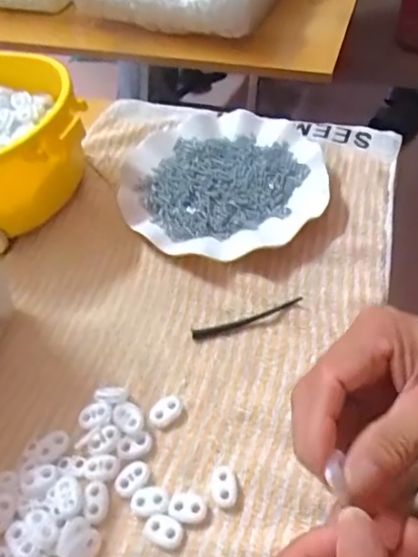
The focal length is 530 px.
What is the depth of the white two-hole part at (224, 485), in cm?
32.1
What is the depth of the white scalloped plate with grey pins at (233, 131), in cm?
49.3
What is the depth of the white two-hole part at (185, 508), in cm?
31.3
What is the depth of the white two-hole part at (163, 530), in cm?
30.6
